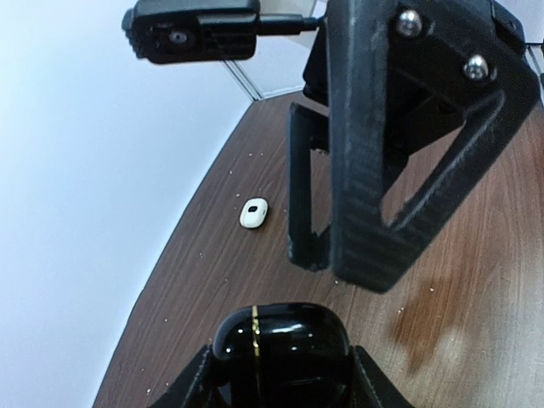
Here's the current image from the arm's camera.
<question>Is it pixel (498, 315) or pixel (438, 266) that's closer to the camera?</question>
<answer>pixel (498, 315)</answer>
<question>For the log: distance between pixel (329, 373) and pixel (164, 108)?</question>
<answer>69.0 centimeters</answer>
<question>Pixel (178, 225) vs pixel (87, 143): how much deeper into the scene is the first?</question>
<answer>13.6 centimeters</answer>
<question>what depth is pixel (329, 373) at</question>
<answer>7.4 centimeters</answer>
<question>Along the viewing direction, how far away is pixel (141, 154)?</question>
<answer>59.0 centimeters</answer>
<question>Can you tell how far pixel (164, 108) is from the camera?</question>
<answer>62.3 centimeters</answer>
